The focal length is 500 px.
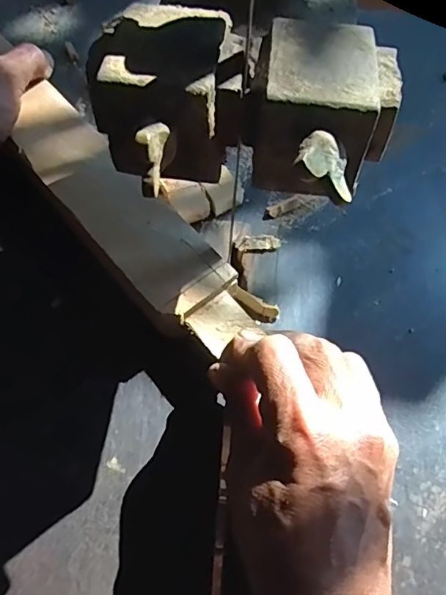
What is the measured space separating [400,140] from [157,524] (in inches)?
12.46

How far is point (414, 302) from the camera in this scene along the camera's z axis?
1.028 feet

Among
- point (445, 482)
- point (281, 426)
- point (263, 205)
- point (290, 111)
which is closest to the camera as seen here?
point (290, 111)

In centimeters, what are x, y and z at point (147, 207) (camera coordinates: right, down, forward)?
(-4.7, -5.6, 30.3)

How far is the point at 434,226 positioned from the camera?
344mm

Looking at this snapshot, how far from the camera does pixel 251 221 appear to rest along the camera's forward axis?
339mm

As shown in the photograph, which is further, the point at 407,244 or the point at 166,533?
the point at 407,244

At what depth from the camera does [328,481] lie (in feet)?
0.635

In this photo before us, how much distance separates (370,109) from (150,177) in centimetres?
7.7

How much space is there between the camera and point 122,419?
0.901ft

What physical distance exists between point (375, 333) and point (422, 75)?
0.245 meters

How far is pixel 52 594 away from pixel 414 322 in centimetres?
24.6

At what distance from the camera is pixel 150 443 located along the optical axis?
26.9 centimetres

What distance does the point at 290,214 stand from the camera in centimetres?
34.1

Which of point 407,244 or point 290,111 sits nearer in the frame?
point 290,111

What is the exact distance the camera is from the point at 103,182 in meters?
0.310

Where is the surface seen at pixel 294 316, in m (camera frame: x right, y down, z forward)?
(0.044, 0.012, 0.306)

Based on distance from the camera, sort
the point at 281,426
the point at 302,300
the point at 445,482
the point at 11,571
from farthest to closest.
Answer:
the point at 302,300
the point at 445,482
the point at 11,571
the point at 281,426

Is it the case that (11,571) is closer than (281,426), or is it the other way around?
(281,426)

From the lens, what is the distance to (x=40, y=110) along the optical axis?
33.6 cm

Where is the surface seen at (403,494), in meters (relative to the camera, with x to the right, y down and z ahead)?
(0.094, 0.103, 0.260)

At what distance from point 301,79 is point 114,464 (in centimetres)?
20.7

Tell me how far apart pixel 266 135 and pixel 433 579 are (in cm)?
22.5
